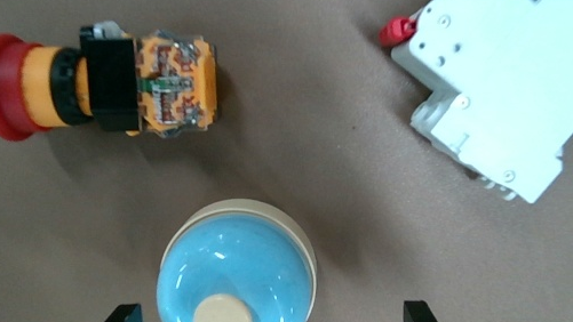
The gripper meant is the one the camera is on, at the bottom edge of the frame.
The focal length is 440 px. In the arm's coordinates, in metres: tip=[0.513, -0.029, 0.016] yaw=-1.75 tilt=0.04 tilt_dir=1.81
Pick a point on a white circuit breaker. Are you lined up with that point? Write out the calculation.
White circuit breaker: pixel (528, 62)
Going straight down, the gripper lands at: (273, 309)
Offset right in the image ≈ 0.083 m
Offset up in the image ≈ 0.089 m
Image right, in the arm's axes = (cos(yaw), sin(yaw)) = (cos(-1.75), sin(-1.75)) = (-0.178, -0.984)
Image up, in the arm's axes = (-sin(yaw), cos(yaw)) = (0.984, -0.178)
Move = offset right × image right + offset up × image up = 0.083 × (-0.178, -0.984) + 0.089 × (0.984, -0.178) = (0.073, -0.098) m
New position = tip + move = (0.513, -0.029) + (0.073, -0.098) = (0.586, -0.127) m
Length of the move = √(0.073² + (-0.098)²) = 0.122 m
Lined up (within 0.02 m)? 0.122 ≥ 0.02, so no
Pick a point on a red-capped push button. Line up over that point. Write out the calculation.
Red-capped push button: pixel (95, 83)
Going straight down, the gripper lands at: (273, 309)
Offset right in the image ≈ -0.058 m
Offset up in the image ≈ 0.084 m
Image right, in the arm's axes = (cos(yaw), sin(yaw)) = (cos(-1.75), sin(-1.75)) = (-0.178, -0.984)
Image up, in the arm's axes = (-sin(yaw), cos(yaw)) = (0.984, -0.178)
Move = offset right × image right + offset up × image up = -0.058 × (-0.178, -0.984) + 0.084 × (0.984, -0.178) = (0.093, 0.042) m
New position = tip + move = (0.513, -0.029) + (0.093, 0.042) = (0.606, 0.013) m
Length of the move = √(0.093² + 0.042²) = 0.102 m
Already lined up (within 0.02 m)? 0.102 ≥ 0.02, so no
